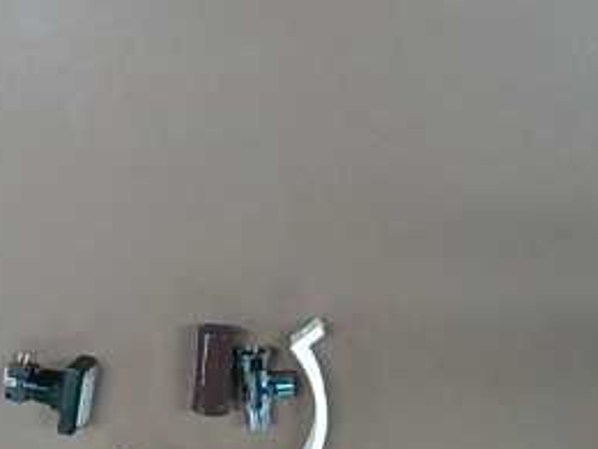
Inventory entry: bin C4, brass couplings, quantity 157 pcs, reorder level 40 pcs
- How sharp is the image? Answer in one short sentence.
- The image is rather soft and low in detail.
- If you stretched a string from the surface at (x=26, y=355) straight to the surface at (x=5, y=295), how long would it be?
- 4.7 centimetres
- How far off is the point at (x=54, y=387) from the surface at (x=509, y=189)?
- 35.5 centimetres
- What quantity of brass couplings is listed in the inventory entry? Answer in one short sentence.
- The listed quantity is 157 pcs.
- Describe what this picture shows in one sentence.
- A few small objects lie near the bottom of a plain brownish surface: a black part with a square light-coloured face, a dark brown cylinder, a shiny metal fitting and a curved white piece.
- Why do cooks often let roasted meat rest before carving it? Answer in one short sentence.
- Resting helps the meat hold on to more of its juices when it is cut.
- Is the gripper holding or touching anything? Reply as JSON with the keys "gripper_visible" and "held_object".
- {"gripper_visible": false, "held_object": null}
